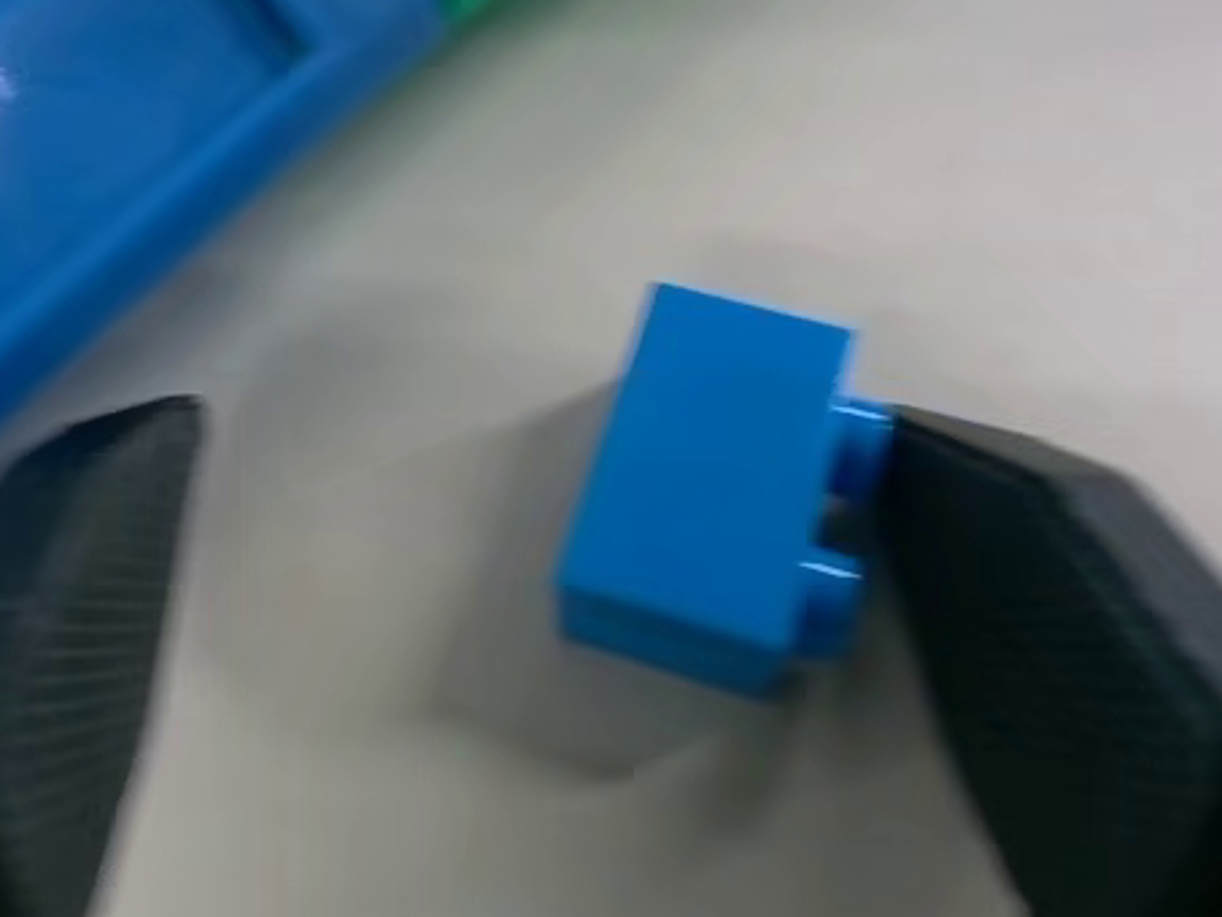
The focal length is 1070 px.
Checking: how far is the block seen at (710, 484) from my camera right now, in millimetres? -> About 89 mm
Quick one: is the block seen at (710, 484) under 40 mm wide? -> Yep
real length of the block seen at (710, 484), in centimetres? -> About 3.3 cm
